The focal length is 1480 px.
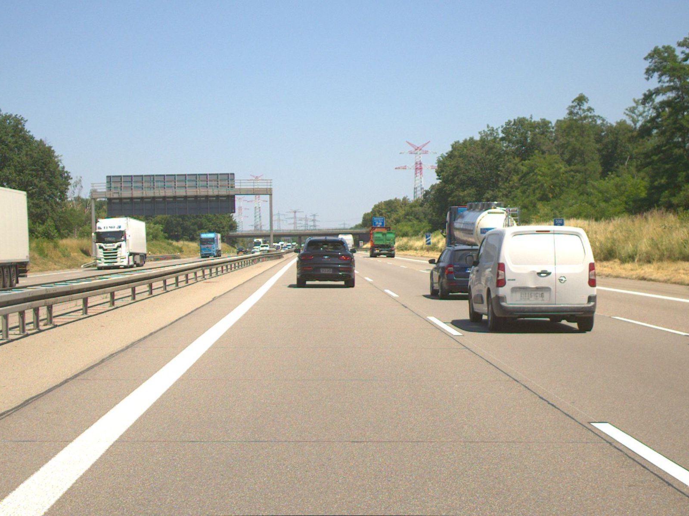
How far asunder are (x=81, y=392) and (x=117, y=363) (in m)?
3.25

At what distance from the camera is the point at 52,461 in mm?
10187

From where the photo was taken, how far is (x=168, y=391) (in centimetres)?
1485

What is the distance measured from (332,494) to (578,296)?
15051 mm

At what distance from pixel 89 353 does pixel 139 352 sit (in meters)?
0.67

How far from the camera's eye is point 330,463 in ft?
33.4

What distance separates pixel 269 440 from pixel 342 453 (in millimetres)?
858

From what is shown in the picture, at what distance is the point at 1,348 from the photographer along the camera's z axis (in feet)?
68.7

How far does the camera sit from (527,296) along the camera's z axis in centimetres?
2335

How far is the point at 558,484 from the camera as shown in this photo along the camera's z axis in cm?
928

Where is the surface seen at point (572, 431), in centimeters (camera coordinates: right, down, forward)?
(184, 140, 1195)

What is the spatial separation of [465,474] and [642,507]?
163 cm

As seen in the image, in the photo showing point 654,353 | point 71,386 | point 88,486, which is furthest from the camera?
point 654,353

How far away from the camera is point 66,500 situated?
8694 millimetres

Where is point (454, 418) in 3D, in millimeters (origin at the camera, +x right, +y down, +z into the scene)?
(950, 1382, 12831)

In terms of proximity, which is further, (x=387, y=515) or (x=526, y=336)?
(x=526, y=336)

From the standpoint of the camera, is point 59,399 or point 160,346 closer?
point 59,399

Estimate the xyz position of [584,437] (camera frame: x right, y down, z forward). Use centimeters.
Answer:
(188, 140, 1160)

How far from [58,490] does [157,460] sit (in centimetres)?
131

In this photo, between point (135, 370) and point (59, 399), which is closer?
point (59, 399)

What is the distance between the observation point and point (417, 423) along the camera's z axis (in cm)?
1236

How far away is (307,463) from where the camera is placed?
33.3 ft

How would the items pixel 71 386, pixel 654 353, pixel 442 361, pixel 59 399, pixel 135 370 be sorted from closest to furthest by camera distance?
pixel 59 399
pixel 71 386
pixel 135 370
pixel 442 361
pixel 654 353
